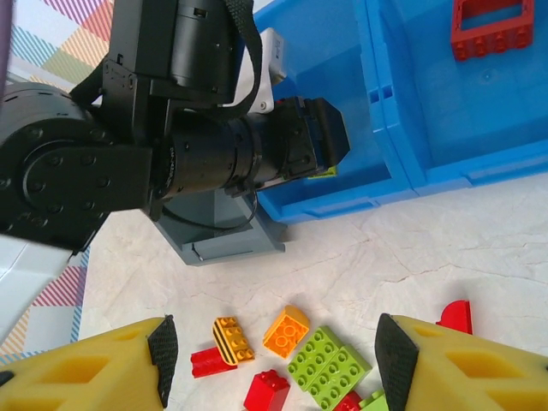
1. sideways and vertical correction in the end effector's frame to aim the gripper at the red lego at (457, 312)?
15.2 centimeters to the right and 12.7 centimeters down.
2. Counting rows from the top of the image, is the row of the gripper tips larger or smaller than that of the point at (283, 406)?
Smaller.
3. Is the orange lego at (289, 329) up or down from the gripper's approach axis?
Down.
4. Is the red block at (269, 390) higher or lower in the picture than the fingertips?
Lower.
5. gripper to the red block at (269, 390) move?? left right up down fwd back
0.3 centimeters to the left, 26.5 centimeters down and 16.9 centimeters forward.
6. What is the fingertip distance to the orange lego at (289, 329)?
30.1 centimeters.
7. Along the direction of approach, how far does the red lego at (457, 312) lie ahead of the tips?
14.1 centimeters.
